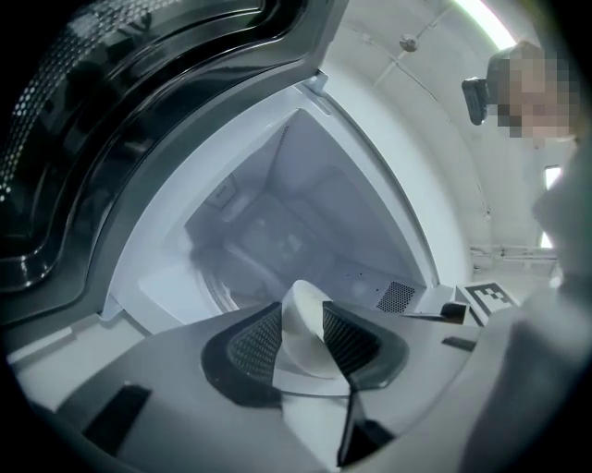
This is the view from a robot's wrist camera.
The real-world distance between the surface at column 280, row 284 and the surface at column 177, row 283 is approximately 28 centimetres.
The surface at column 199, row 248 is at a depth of 17 centimetres.
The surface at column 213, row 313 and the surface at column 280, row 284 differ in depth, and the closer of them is the surface at column 213, row 313.
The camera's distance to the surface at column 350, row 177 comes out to 12 centimetres.
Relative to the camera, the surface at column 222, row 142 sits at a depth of 7 centimetres.
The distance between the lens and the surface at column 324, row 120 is 9 centimetres.
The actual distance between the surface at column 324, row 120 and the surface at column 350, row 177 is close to 5 centimetres.
